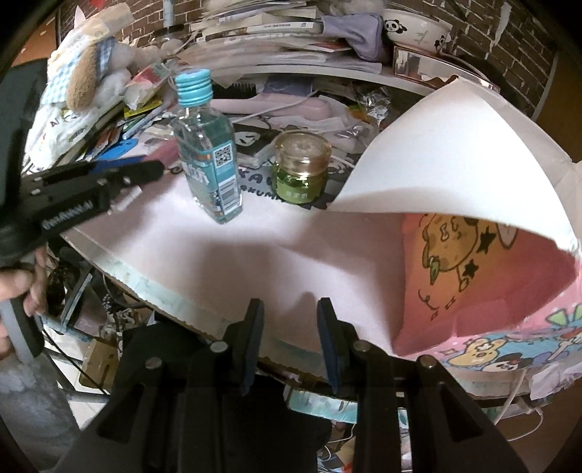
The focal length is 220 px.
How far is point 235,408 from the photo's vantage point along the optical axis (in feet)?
0.58

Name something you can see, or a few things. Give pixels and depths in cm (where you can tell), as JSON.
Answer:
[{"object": "green glass jar", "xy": [302, 170]}, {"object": "pink cartoon box", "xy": [473, 290], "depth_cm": 7.8}]

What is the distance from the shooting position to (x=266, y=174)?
20.8 cm

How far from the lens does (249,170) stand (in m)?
0.21

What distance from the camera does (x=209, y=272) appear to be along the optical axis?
0.493ft

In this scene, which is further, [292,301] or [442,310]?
[292,301]

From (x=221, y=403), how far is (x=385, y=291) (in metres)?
0.14

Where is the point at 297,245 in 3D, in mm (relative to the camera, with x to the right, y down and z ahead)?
(5, -1, 167)

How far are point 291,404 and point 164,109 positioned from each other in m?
0.44

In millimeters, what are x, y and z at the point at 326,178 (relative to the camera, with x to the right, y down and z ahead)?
(30, -57, 178)

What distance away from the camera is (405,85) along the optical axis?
204 millimetres

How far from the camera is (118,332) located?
0.68m

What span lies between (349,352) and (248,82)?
0.36 meters

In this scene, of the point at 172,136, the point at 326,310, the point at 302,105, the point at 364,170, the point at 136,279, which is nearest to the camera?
the point at 364,170

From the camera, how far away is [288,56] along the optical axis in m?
0.23

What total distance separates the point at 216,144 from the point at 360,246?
0.419 ft

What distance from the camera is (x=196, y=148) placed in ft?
0.37

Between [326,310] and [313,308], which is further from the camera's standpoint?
[313,308]
